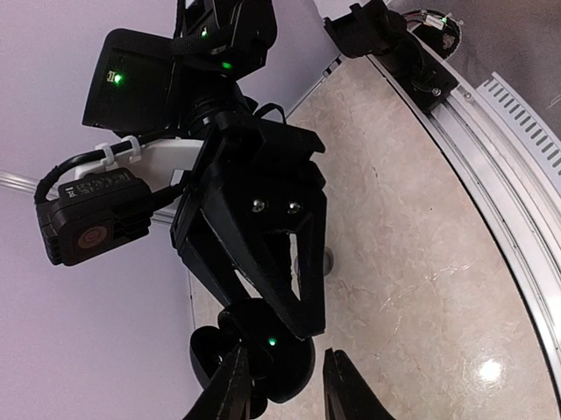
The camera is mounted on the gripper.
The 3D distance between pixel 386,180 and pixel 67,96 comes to six hundred fifty-three millimetres.
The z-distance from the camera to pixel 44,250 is six hundred twenty-three millimetres.
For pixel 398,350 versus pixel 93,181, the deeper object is pixel 398,350.
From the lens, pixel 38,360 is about four hundred seventy-five millimetres away.
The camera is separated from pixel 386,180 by four hundred twenty-one millimetres.
